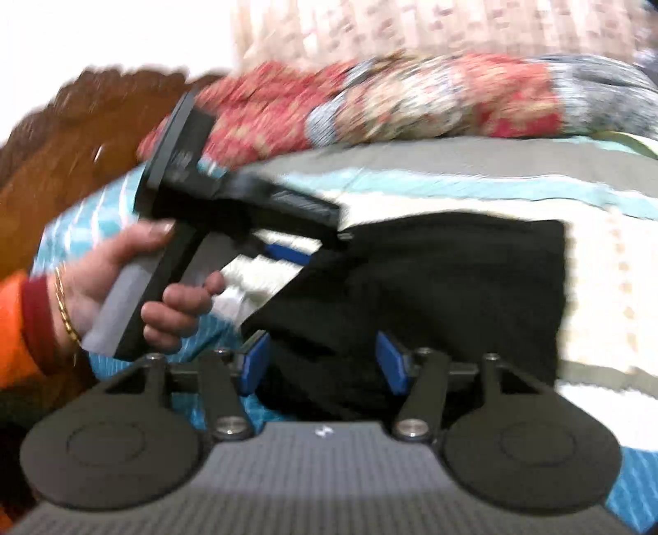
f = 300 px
Determine whether the spot at pixel [428, 515] or the curtain at [411, 28] is closer to the camera.
The spot at pixel [428, 515]
Of the spot at pixel [202, 35] and the spot at pixel [558, 147], which one is farther from the camera?
The spot at pixel [202, 35]
Depth of the spot at pixel [383, 170] from the viewer?
About 555 millimeters
What's the depth to the spot at pixel [548, 210]?
About 313 millimeters
What's the distance between the spot at pixel [548, 210] and the curtain at [411, 28]?
About 1110 millimeters
Please tell me the depth of the spot at pixel [427, 115] as seen from the camera.
About 604 millimeters
